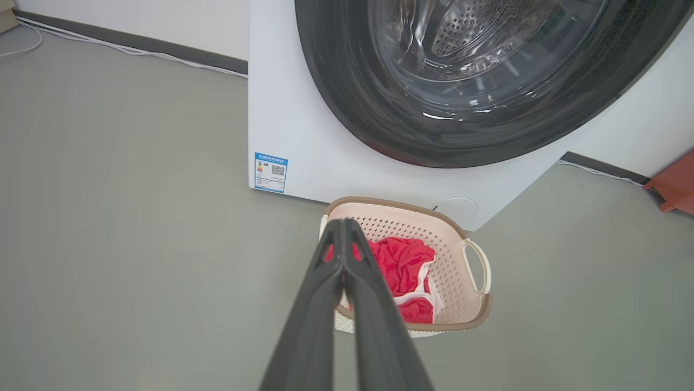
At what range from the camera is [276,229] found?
60.3 cm

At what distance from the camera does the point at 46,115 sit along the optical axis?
0.641 m

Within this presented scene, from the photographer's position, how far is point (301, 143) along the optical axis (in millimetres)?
527

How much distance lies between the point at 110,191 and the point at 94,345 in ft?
1.044

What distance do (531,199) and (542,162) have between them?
0.469 meters

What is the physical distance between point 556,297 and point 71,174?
1.208 metres

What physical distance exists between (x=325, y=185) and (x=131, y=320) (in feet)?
1.394

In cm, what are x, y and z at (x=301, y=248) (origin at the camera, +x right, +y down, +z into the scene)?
(-9.4, 13.5, 58.6)

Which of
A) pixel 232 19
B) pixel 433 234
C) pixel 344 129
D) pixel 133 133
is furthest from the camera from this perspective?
pixel 232 19

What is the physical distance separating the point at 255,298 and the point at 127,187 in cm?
38.8

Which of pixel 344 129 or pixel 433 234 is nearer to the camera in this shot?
pixel 344 129

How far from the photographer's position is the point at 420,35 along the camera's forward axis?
411mm

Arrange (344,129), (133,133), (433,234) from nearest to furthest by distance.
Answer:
(344,129) → (433,234) → (133,133)

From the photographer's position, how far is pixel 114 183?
58.1 cm

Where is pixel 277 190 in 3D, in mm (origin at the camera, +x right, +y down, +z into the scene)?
(-160, 7, 640)

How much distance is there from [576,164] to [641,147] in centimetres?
25.3

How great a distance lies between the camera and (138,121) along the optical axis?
27.80 inches

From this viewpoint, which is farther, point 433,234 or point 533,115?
point 433,234

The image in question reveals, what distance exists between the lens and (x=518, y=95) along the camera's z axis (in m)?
0.421

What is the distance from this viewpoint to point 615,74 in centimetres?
35.9

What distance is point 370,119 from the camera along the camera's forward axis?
44.9cm

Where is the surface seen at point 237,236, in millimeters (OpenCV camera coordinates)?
(-229, 105, 569)

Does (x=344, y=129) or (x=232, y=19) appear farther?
(x=232, y=19)
